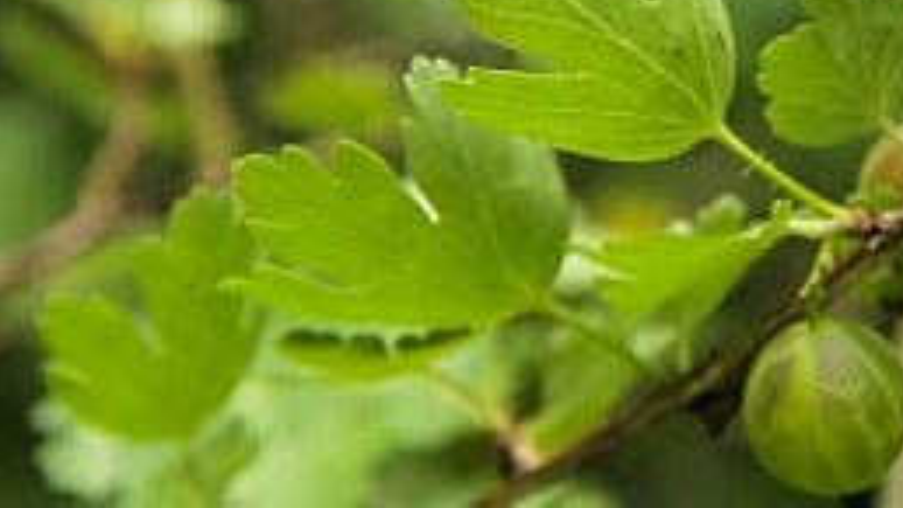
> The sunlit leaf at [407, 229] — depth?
30.0 cm.
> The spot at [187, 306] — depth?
32.2 cm.
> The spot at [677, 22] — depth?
28.7 cm.
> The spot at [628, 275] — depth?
29.4 cm.
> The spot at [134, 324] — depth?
32.7 cm.
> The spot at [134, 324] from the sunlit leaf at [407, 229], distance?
4.2 cm.
